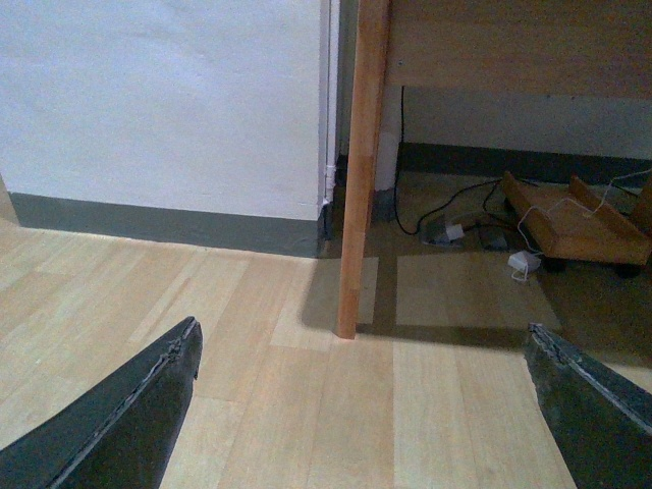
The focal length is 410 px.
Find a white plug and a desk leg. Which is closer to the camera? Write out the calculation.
White plug: at (525, 261), depth: about 103.1 cm
Desk leg: at (357, 204), depth: about 67.5 cm
Compare the depths: 67.5 < 103.1
Closer: desk leg
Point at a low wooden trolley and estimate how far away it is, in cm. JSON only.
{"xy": [581, 229], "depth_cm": 102.9}
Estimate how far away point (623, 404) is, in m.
0.072
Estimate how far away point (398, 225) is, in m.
1.252
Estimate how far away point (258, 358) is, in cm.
78.4
